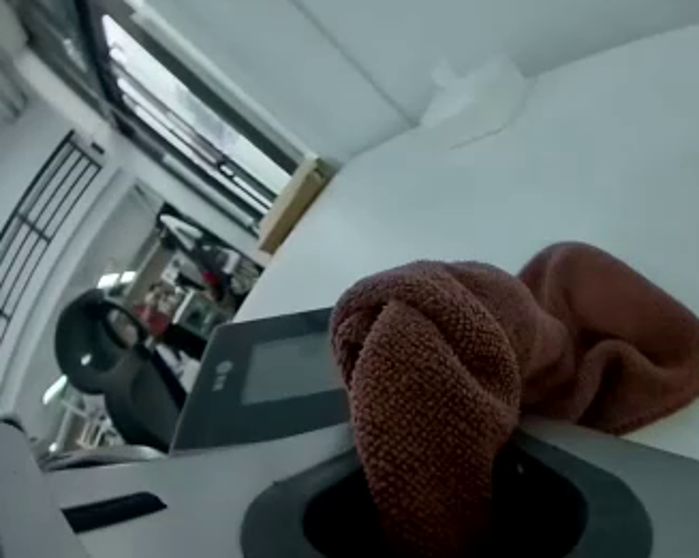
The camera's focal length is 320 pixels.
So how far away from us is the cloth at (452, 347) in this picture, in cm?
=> That's 7.0 cm.
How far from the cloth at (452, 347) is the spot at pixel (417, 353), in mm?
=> It comes to 9 mm.
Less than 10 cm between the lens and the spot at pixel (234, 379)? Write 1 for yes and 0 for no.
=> 0
